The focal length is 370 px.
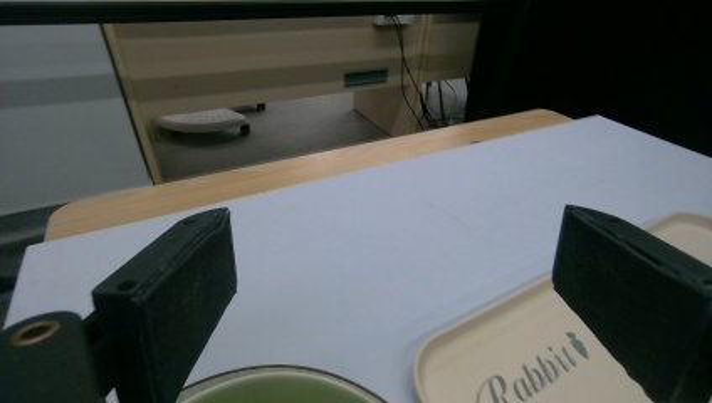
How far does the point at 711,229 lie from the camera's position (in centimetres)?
36.6

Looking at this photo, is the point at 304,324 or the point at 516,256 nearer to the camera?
the point at 304,324

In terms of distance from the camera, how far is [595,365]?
23.8cm

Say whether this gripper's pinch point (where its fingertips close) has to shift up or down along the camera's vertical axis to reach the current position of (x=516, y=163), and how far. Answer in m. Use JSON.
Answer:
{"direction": "up", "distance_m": 0.056}

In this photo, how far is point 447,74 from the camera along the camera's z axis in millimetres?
1619

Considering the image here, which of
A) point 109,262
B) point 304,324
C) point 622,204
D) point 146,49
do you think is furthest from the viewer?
point 146,49

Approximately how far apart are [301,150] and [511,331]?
1.432 metres

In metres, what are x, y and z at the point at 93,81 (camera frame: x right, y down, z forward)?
(-0.740, -0.339, 1.016)

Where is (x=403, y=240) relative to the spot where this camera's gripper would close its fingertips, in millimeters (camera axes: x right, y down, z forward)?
(34, 28, 220)

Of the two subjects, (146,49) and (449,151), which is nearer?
(449,151)

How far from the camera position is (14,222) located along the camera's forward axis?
1120 mm

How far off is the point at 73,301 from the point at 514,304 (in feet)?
1.055

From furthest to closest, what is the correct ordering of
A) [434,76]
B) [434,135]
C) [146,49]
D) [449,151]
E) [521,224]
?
1. [434,76]
2. [146,49]
3. [434,135]
4. [449,151]
5. [521,224]

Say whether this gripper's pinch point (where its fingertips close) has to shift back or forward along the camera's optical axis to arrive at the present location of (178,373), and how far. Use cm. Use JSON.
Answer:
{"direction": "back", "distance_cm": 4.4}

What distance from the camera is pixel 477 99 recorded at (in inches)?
58.29

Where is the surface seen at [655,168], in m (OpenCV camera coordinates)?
(0.396, -0.044, 0.478)

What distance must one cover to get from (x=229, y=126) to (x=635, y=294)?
172.8 centimetres

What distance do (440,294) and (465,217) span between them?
11.1 cm

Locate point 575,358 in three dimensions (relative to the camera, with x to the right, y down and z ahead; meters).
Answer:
(0.146, 0.105, 0.242)

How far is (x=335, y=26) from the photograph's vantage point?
4.221 feet

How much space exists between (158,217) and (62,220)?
0.108m

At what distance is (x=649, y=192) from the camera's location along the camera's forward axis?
1.400 feet

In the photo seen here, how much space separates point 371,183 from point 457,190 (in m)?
0.096

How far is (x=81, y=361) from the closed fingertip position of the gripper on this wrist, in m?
0.081

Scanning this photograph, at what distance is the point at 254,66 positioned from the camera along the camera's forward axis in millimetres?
1244

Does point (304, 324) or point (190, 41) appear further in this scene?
point (190, 41)

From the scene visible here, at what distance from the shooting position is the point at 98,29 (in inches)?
37.88
